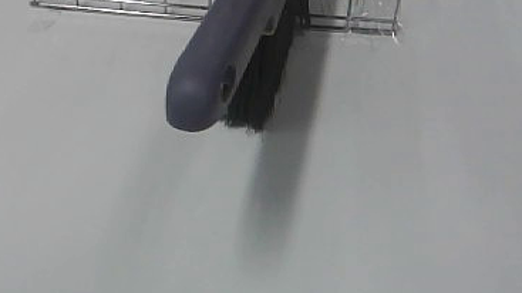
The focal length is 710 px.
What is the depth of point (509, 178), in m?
0.468
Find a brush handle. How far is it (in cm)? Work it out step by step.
Position in the image: (245, 10)
Edges: (210, 7), (260, 36)
Span in pixels = √((260 − 210)² + (36 − 7)²) = 58 px
Real span ≈ 3.0 cm
Depth = focal length × real span / span in pixels = 710 × 3.0 / 58 = 36.7 cm
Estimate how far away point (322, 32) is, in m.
0.567
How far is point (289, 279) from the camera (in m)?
0.419
